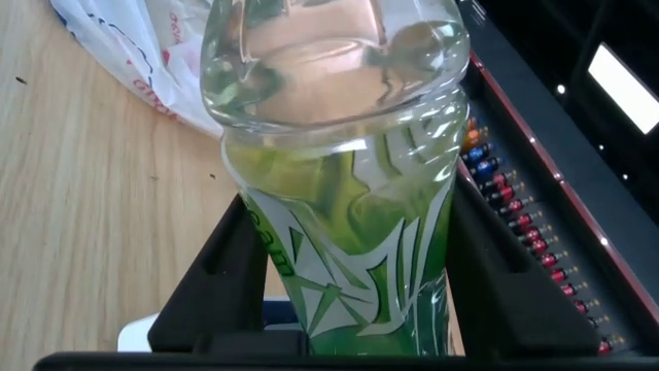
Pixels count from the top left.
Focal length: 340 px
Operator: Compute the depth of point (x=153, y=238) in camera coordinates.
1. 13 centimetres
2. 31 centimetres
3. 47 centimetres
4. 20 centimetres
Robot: 4
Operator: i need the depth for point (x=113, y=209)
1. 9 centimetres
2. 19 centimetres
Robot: 2
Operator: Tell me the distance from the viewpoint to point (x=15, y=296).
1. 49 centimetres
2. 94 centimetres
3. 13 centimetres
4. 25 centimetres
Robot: 3
